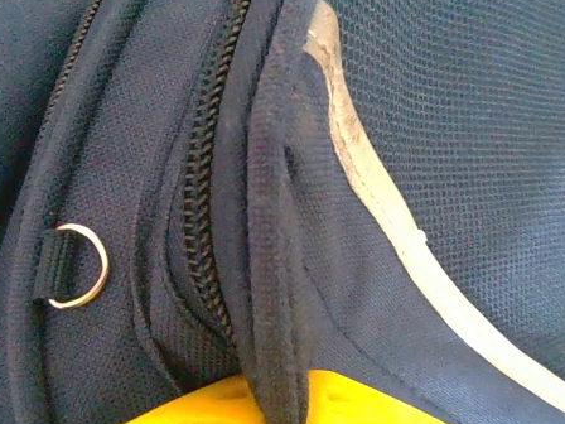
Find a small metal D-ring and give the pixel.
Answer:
(75, 265)

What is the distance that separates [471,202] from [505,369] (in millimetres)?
44

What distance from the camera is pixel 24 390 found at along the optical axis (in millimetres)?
83

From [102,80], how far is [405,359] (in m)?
0.086

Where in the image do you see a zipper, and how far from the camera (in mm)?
(198, 183), 74 mm

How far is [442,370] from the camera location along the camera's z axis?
0.116 m

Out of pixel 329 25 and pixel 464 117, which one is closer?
pixel 329 25

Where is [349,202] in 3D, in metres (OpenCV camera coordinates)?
(0.013, -0.002, 0.095)

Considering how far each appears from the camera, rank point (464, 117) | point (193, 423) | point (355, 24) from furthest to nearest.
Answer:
point (464, 117) > point (355, 24) > point (193, 423)

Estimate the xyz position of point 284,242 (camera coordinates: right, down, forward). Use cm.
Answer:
(0.0, 0.4, 7.0)

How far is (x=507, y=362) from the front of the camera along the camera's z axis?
12.5 cm

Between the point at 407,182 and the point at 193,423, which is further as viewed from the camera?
the point at 407,182

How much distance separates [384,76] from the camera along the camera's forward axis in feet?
0.332

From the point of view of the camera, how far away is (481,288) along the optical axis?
123 mm

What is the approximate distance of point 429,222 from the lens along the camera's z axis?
11.3 cm

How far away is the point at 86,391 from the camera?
0.275 feet

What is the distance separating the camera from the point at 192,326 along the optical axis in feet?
0.266

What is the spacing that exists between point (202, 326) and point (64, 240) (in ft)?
0.093

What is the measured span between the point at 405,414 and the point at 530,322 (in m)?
0.082
